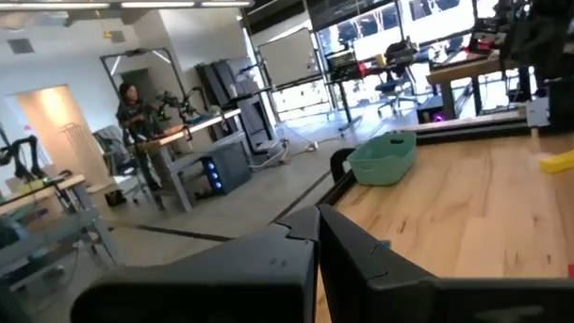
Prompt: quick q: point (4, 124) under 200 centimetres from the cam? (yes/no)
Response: No

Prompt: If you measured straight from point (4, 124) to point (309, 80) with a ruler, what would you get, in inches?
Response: 162.5 inches

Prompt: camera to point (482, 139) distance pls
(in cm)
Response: 66.2 centimetres

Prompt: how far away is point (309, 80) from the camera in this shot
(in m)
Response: 4.841 metres

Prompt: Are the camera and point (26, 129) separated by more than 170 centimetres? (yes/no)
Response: Yes

